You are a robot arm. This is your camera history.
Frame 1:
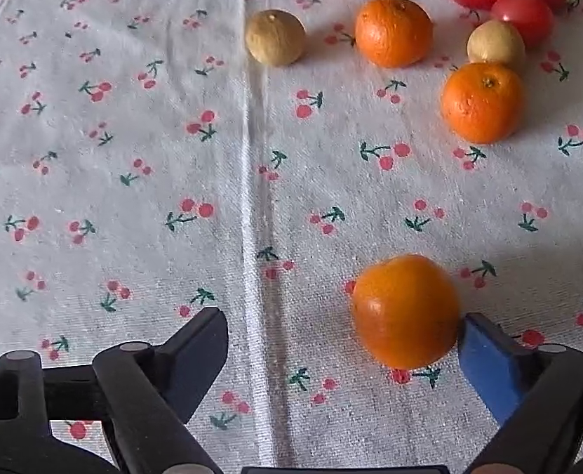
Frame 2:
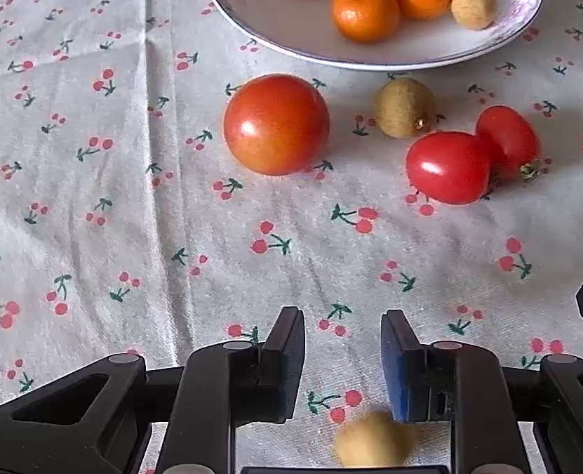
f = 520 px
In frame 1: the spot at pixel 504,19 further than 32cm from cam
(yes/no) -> no
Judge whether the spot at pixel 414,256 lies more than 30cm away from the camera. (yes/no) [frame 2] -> no
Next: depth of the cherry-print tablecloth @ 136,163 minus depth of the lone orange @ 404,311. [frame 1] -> 7.1cm
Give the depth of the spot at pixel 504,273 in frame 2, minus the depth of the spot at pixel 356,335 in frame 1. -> 2.6cm
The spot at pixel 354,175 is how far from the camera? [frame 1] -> 20.0cm
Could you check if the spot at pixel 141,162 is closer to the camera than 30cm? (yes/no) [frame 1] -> yes
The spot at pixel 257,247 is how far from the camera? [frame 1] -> 19.3cm
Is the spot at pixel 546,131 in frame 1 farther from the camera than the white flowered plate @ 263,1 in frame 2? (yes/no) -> no
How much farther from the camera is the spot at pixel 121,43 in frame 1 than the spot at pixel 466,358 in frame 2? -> 15.6cm
